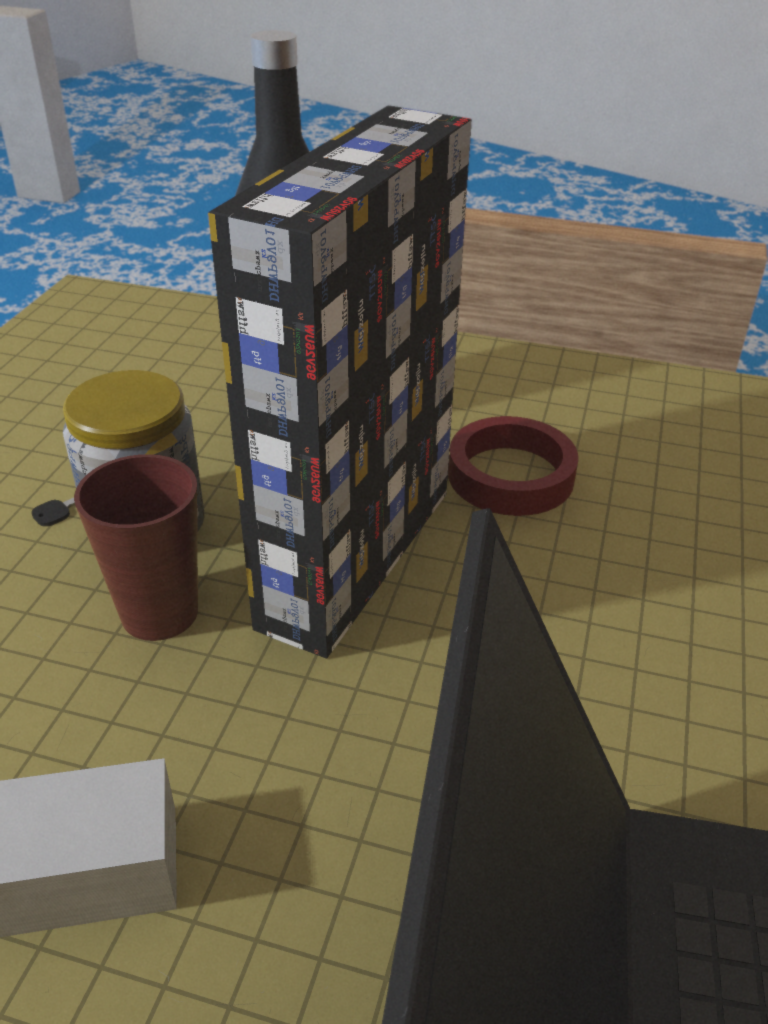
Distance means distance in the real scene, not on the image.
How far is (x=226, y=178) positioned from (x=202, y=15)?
1229 millimetres

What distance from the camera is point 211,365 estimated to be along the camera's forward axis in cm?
88.2

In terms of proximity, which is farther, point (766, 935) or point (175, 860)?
point (175, 860)

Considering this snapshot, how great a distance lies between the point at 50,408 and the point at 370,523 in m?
0.369

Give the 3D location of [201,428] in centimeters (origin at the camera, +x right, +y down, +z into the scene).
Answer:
(-15.4, -7.0, 80.1)

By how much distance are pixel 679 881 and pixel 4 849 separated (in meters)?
0.328

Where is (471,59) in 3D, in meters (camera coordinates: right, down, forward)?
(0.297, -1.534, 3.227)

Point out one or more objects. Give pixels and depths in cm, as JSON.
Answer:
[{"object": "box", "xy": [341, 362], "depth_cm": 49.3}]

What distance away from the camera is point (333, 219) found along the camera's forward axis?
440mm

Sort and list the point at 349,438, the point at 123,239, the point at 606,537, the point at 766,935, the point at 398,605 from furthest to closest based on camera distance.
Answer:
the point at 123,239
the point at 606,537
the point at 398,605
the point at 349,438
the point at 766,935

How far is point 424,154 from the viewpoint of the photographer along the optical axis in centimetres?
51.2

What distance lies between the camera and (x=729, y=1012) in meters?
0.425

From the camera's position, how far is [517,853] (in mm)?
335

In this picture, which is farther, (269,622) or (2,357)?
(2,357)

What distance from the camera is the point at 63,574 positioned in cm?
66.0

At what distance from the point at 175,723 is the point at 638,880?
0.271 metres

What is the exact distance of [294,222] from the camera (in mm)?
434

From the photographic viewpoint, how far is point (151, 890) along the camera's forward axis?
0.458 metres
